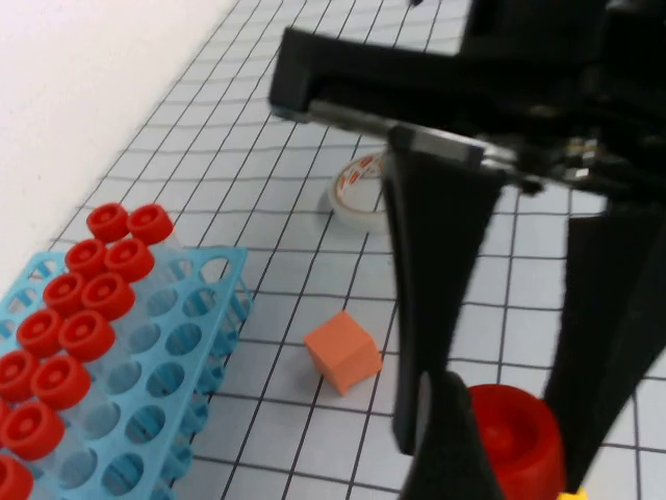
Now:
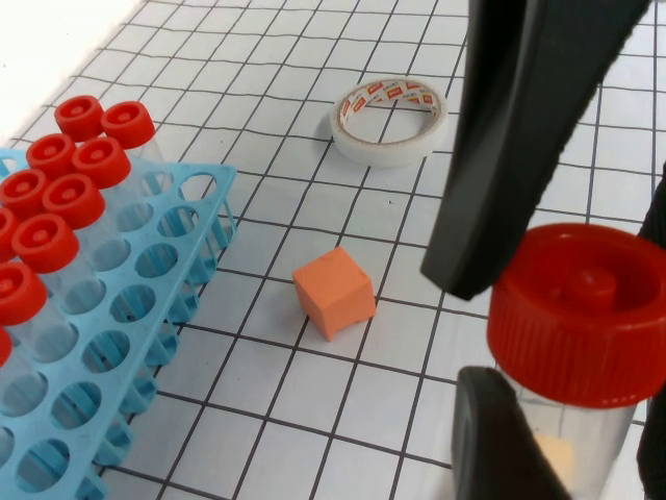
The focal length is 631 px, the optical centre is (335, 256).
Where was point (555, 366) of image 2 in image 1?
moved
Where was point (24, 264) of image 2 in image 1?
[70, 356]
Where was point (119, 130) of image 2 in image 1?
[142, 231]
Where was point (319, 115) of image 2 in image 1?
[320, 190]
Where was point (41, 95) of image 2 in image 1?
[73, 196]
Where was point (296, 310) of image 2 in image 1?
[311, 371]
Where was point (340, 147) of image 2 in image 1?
[340, 218]
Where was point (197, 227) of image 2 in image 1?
[217, 305]
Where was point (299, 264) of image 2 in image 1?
[309, 329]
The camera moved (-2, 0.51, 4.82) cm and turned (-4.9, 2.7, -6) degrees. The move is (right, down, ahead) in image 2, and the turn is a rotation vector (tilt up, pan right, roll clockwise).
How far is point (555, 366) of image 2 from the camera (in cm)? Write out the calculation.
Match in image 1: it moved, so can't triangulate
Estimated depth ≈ 10.4 cm
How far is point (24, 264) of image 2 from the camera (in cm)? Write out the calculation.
Match in image 1: (70, 356)
Lens distortion: small
With the camera's turn undone = (70, 356) rotated by (4.9, -2.7, 6) degrees = (30, 273)
Parallax in y = 273 - 264 = 9 px, too small to triangulate
Estimated depth ≈ 31.4 cm
